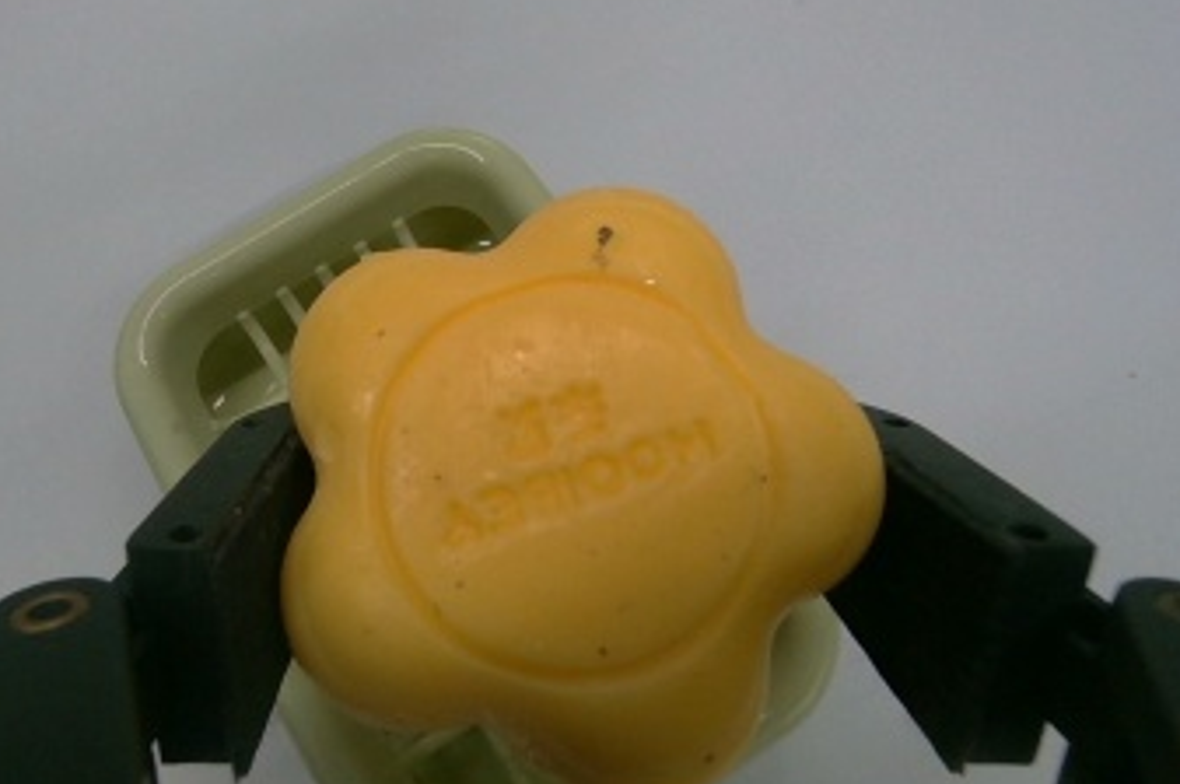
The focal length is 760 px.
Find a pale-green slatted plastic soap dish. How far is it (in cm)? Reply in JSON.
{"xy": [439, 190], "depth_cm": 14.8}
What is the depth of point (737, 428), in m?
0.069
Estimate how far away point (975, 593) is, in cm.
6.9
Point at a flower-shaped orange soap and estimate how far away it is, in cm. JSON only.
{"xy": [604, 484], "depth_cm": 6.8}
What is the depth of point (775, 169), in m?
0.174
